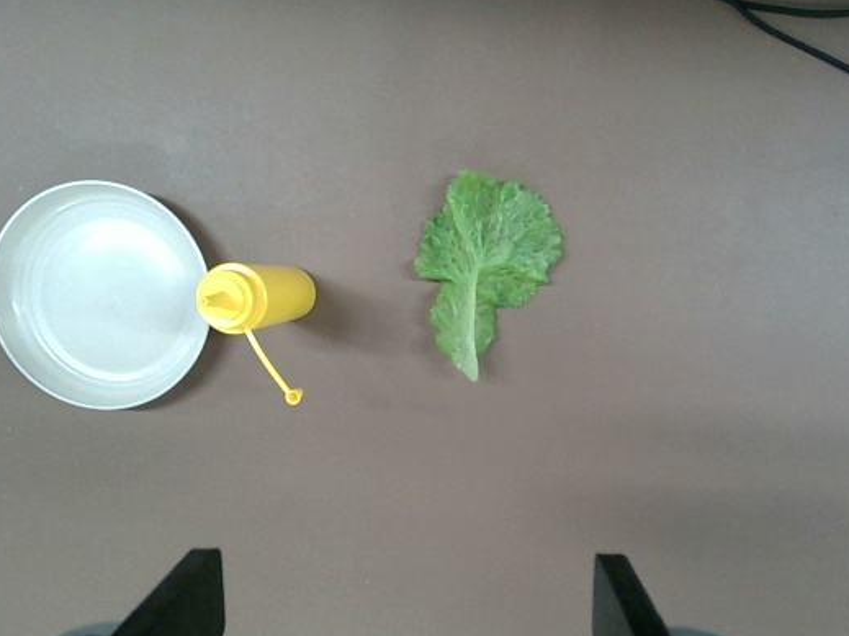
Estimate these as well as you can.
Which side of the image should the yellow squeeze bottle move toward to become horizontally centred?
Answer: right
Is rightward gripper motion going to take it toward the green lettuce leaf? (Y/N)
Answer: Y
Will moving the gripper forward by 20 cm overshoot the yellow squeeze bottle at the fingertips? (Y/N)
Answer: N
